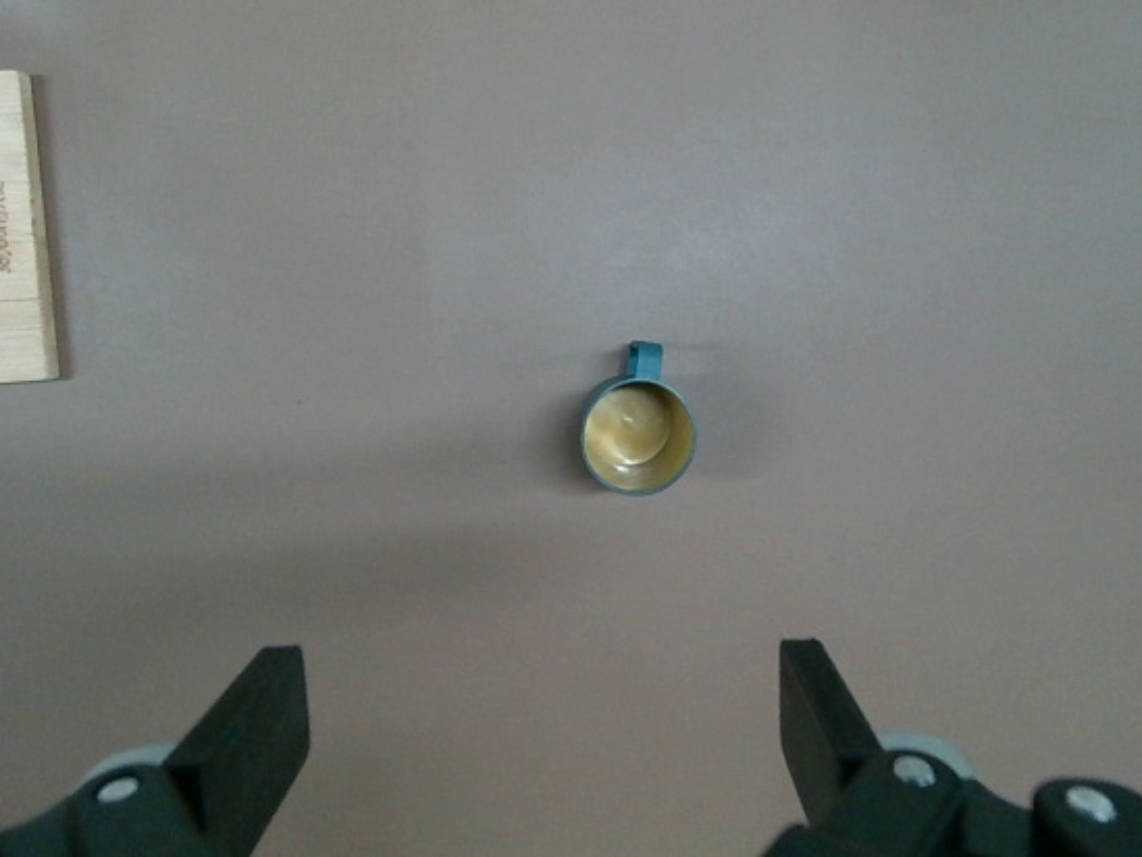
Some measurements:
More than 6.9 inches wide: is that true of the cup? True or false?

false

